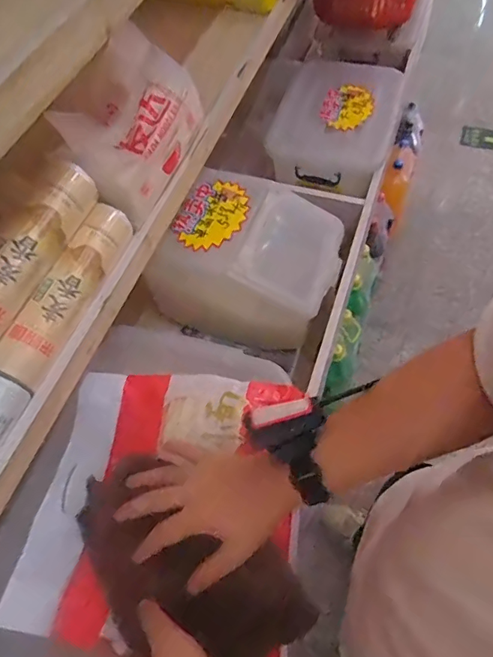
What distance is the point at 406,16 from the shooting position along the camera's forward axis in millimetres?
1047

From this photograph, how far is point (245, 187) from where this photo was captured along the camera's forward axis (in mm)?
837

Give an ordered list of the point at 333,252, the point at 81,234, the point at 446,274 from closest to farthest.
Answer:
the point at 81,234, the point at 333,252, the point at 446,274

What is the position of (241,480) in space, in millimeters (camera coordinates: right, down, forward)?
(-5, 146, 446)

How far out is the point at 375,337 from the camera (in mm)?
1626

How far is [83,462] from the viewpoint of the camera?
22.48 inches

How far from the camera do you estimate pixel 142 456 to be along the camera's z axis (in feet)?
1.711

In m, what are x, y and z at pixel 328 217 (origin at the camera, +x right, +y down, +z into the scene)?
(0.151, -0.205, 0.849)

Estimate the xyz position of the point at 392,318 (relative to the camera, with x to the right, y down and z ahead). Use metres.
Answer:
(0.528, -0.036, 1.662)

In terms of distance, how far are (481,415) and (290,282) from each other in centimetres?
44.1

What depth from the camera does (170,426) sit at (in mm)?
541

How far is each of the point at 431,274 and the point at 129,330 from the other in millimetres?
1364

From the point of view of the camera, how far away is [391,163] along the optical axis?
1434mm

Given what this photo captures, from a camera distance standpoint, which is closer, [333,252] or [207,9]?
[333,252]

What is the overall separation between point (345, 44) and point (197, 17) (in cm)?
39.3

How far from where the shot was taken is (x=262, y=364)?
2.121 feet

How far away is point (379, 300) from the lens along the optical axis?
169.4 centimetres

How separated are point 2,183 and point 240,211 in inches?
14.29

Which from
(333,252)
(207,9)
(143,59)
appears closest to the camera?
(143,59)

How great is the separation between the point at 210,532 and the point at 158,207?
42.3 cm

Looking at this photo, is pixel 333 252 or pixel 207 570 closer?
pixel 207 570

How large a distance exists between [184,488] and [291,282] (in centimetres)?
41.4

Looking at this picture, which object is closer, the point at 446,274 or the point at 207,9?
the point at 207,9
